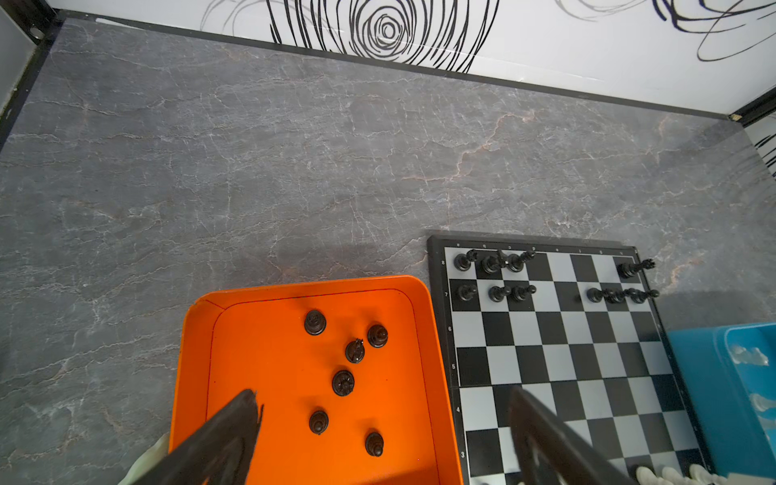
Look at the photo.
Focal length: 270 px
> Which sideways direction, as seen in the image, moves the gripper away from the orange tray @ (246, 342)?
Right.
> Looking at this shot, is the board @ (583, 352) on the left side of the fingertips? Reply YES or NO.
NO.
> Horizontal direction for moving the board @ (583, 352) to the black pawn @ (464, 260)? (left/right)
Left.
